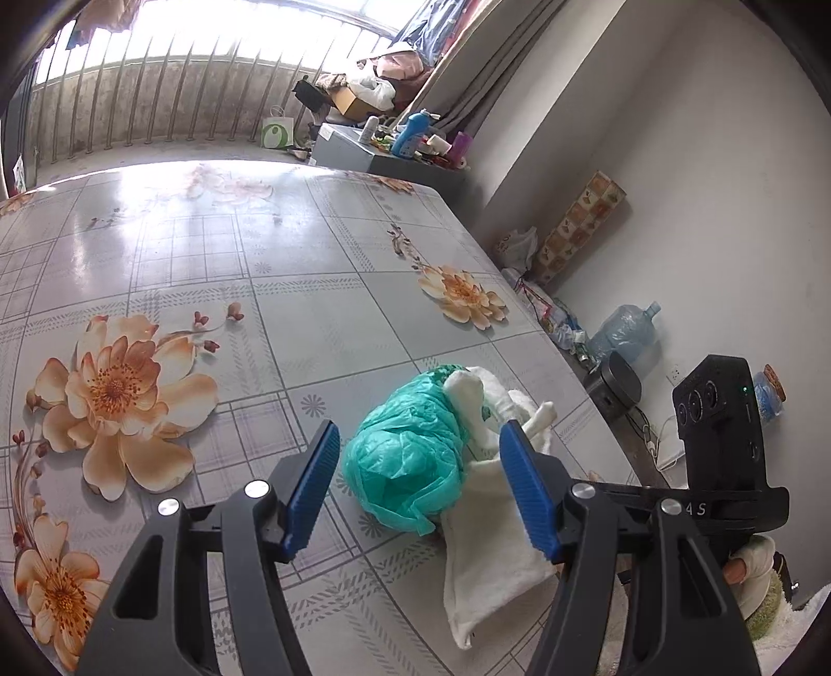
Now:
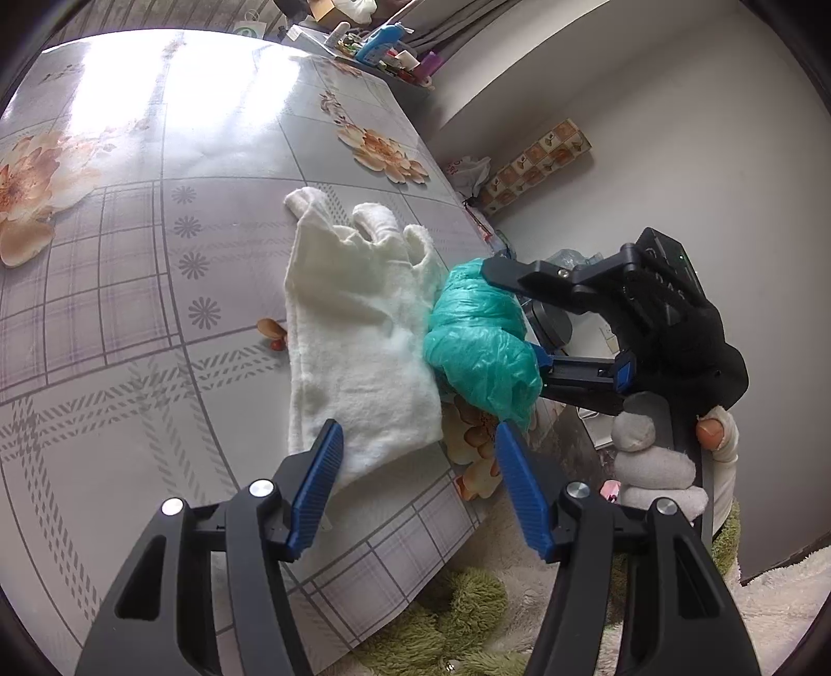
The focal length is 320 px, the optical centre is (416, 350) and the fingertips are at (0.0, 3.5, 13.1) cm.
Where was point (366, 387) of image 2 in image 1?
[503, 544]
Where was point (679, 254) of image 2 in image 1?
[742, 385]
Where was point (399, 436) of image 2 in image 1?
[527, 575]
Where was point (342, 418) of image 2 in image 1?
[486, 569]
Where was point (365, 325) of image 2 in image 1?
[502, 501]
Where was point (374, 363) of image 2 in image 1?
[508, 526]
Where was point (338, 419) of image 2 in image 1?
[483, 570]
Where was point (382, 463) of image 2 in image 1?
[515, 595]
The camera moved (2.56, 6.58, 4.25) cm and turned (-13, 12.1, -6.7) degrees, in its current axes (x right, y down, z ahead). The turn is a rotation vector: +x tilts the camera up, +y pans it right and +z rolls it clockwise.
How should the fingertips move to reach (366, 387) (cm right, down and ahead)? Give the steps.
Match in image 1: (503, 544)
Lens distortion: too large to triangulate
Depth by eye ≈ 13.9 cm
Right of the camera = (x − centre x) × depth ÷ focal length = (366 − 416) × 13.9 ÷ 320 = -2.2 cm
Down from the camera = (y − centre y) × depth ÷ focal length = (387 − 350) × 13.9 ÷ 320 = 1.6 cm
From the fingertips = (right, down, depth) − fingertips = (-2.2, 1.6, 13.9) − (0.0, 3.5, 13.1) = (-2.2, -1.9, 0.8) cm
Between the fingers? maybe
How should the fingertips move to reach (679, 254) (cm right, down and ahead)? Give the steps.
Match in image 1: (742, 385)
Lens distortion: too large to triangulate
Depth by eye ≈ 15.1 cm
Right of the camera ≈ 17.4 cm
Down from the camera ≈ -6.3 cm
From the fingertips = (right, down, depth) − fingertips = (17.4, -6.3, 15.1) − (0.0, 3.5, 13.1) = (17.4, -9.8, 2.0) cm
Between the fingers? no
